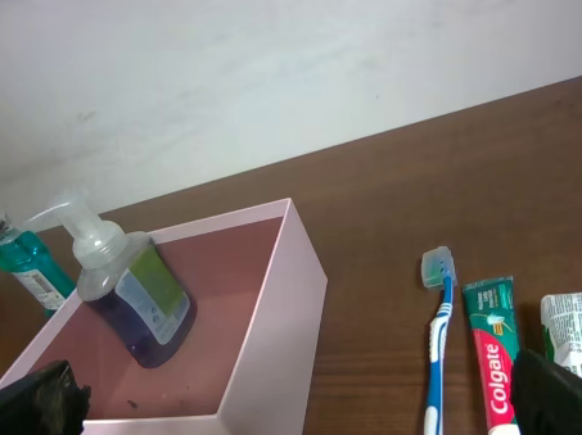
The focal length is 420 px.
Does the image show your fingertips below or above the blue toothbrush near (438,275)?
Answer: The fingertips appear below the blue toothbrush near (438,275) in the image.
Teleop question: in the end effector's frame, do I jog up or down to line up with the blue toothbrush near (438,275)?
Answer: Go down.
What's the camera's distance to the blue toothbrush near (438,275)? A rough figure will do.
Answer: The depth is 32 cm.
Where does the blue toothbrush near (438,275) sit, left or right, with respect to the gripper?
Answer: Going by the photo, right.
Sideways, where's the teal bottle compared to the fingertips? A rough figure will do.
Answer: Roughly 27 cm left for the teal bottle.
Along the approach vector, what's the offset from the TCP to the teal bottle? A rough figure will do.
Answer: Still 30 cm.
